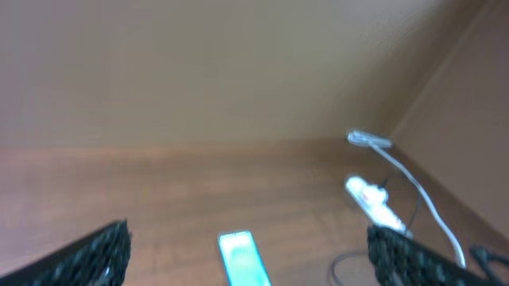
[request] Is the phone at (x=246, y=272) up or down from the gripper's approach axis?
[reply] down
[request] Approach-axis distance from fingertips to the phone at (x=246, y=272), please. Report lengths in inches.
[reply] 9.5 in
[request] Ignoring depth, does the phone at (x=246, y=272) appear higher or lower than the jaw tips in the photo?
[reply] lower
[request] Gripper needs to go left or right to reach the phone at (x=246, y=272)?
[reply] left
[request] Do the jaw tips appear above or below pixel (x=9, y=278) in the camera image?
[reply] above
